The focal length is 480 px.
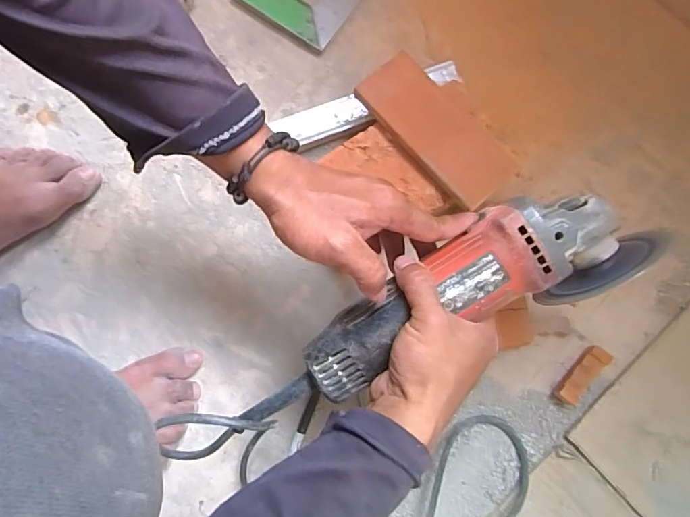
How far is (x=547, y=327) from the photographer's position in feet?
1.530

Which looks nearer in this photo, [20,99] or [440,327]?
[440,327]

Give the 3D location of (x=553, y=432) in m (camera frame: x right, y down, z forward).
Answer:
(0.200, 0.167, 0.455)

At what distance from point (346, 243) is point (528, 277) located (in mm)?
135

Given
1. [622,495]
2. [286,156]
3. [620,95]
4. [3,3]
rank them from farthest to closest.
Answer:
[620,95], [622,495], [286,156], [3,3]

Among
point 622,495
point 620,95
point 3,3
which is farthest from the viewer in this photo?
point 620,95

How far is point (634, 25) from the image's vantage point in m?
0.522

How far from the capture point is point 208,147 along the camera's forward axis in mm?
272

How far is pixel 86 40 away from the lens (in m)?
0.236

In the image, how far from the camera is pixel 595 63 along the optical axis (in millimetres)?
518

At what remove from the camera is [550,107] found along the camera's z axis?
0.515m

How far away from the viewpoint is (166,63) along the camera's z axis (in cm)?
25.1

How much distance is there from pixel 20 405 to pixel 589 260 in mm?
338

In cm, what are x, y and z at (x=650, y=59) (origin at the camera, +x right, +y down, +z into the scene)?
(33.3, -21.7, 51.8)

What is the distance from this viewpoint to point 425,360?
0.967ft

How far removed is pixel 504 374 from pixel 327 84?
1.179 ft

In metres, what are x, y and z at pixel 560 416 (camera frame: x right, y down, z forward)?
(0.208, 0.152, 0.459)

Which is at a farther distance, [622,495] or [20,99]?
[20,99]

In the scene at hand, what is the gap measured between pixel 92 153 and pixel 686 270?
63.5cm

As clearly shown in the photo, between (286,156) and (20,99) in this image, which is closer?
(286,156)

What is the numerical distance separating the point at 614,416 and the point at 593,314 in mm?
99

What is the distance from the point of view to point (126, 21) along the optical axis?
240mm

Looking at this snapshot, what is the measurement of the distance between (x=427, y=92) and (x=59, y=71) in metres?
0.313
